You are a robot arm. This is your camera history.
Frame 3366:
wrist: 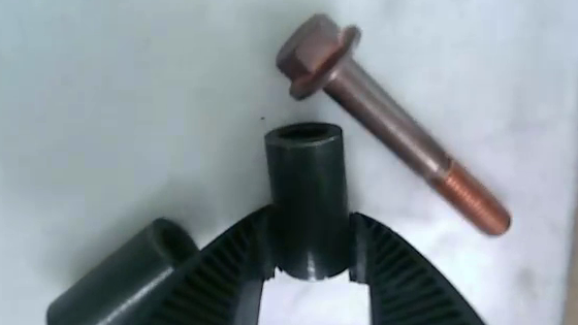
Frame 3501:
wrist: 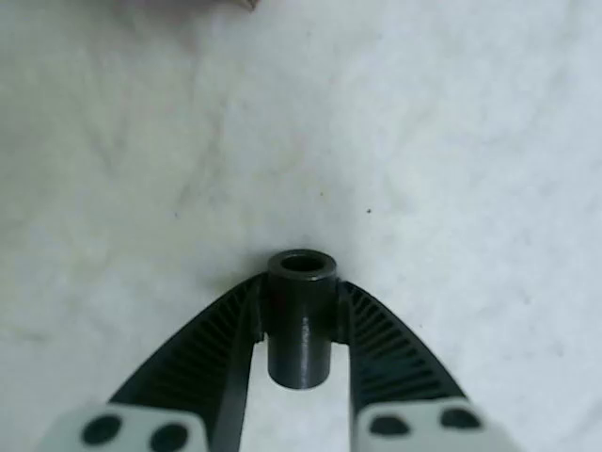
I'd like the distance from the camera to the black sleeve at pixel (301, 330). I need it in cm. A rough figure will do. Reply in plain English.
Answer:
It's about 11 centimeters away.
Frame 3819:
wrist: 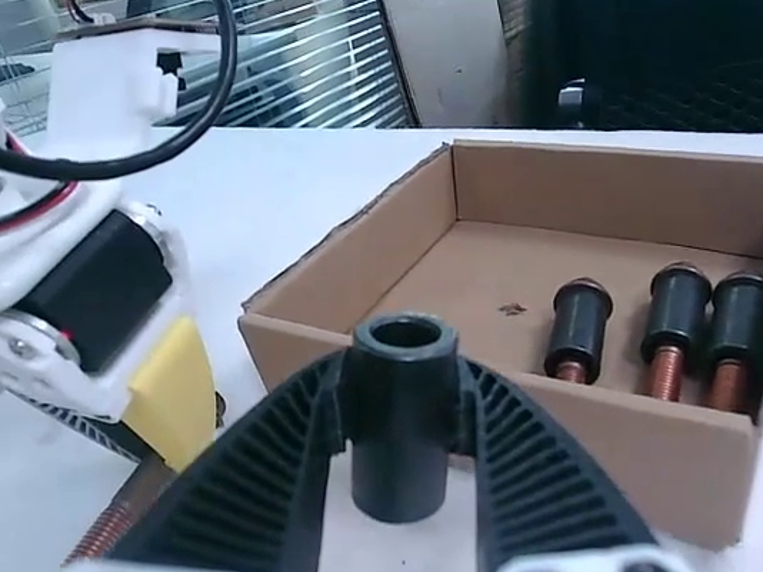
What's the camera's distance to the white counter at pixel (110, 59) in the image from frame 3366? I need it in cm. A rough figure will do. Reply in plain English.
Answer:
Roughly 11 centimeters from the viewpoint.
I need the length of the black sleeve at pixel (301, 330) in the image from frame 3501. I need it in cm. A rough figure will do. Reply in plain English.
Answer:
Around 4 centimeters long.
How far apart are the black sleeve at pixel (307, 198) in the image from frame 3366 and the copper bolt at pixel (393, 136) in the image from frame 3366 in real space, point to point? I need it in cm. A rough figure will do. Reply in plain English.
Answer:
Straight line: 3 centimeters.
